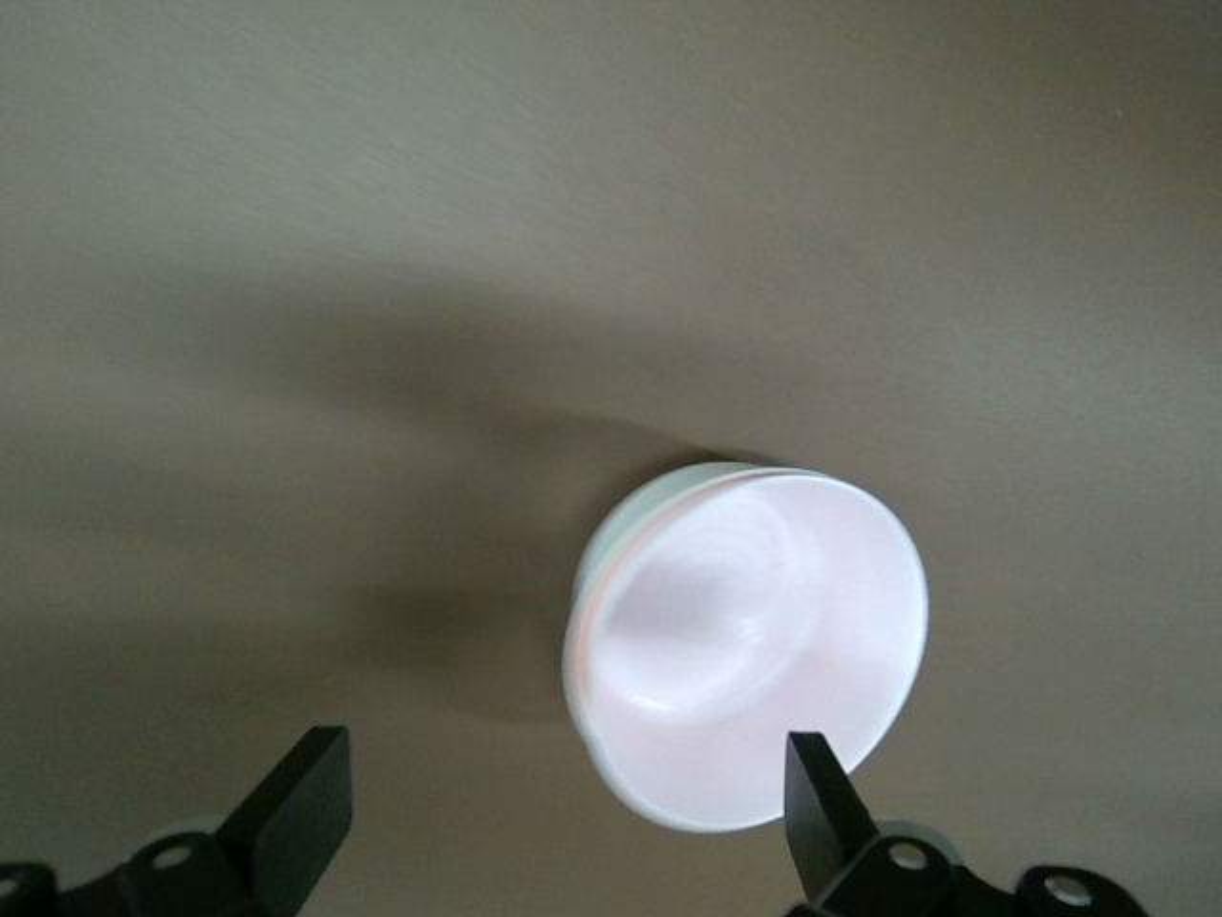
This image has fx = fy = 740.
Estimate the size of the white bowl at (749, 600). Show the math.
Actual size ≈ 12.4 cm
Edge pixels: (721, 830), (767, 466)
Apparent size = √((767 - 721)² + (830 - 466)²) = 367 px
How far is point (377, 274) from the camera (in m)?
0.229
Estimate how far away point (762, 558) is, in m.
0.282
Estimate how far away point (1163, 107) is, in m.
0.279
